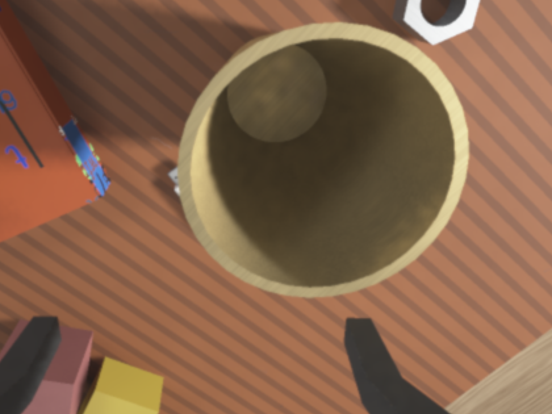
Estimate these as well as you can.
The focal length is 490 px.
In the real scene, the nut at x=456, y=9 and the cup at x=322, y=159 are separated by 7.6 centimeters, point to point.
In the real scene, the spot at x=507, y=234 and the block at x=54, y=388 are separated by 21.7 centimeters, point to point.
In the real scene, the spot at x=434, y=293 and the spot at x=250, y=125 are separated by 12.7 centimeters, point to point.
In the real scene, the spot at x=306, y=375 and the spot at x=267, y=229 are separated by 14.8 centimeters, point to point.
